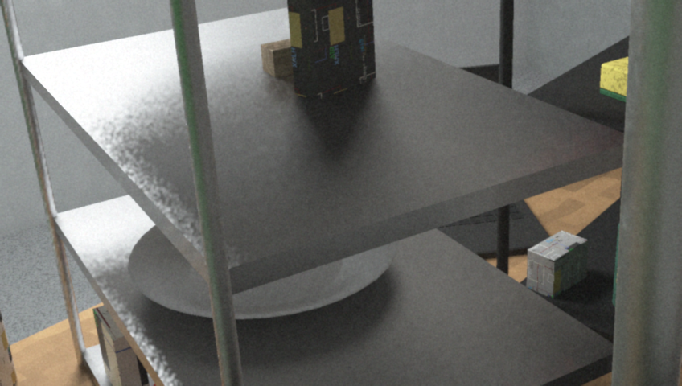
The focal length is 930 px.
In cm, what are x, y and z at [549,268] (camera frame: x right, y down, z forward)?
(24.4, 8.9, 108.3)

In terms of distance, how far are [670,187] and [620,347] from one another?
120mm

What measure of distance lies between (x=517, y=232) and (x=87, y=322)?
1.881ft

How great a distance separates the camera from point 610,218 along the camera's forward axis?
4.176 feet

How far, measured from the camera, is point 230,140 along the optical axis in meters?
0.674

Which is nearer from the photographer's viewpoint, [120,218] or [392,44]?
[392,44]

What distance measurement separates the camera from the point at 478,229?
1.270 meters

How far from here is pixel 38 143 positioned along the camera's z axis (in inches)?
36.97

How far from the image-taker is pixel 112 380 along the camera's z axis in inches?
38.49

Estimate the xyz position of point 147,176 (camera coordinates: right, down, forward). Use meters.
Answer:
(-0.130, -0.011, 0.622)

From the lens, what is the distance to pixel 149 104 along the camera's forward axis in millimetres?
758

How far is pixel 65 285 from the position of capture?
1.009 metres

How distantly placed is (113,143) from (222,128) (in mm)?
80

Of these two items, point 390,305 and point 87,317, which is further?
point 87,317

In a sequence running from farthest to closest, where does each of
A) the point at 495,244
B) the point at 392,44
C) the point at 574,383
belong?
the point at 495,244, the point at 392,44, the point at 574,383

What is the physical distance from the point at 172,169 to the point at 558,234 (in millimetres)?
630

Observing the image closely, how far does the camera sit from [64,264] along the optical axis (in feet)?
3.279

